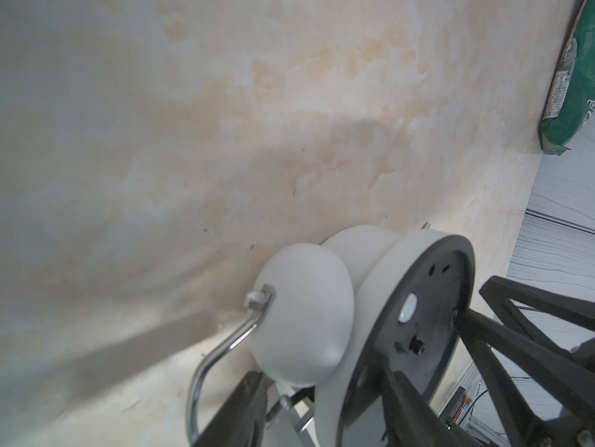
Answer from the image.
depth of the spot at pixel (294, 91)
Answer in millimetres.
Depth: 97mm.
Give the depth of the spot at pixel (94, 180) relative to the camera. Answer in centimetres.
Roughly 6.8cm from the viewpoint.
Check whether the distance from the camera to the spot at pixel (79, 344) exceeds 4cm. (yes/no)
yes
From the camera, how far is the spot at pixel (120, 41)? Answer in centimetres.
6.5cm, roughly.
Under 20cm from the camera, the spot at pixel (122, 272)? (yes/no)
yes
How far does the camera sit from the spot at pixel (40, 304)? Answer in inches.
Roughly 2.6in.
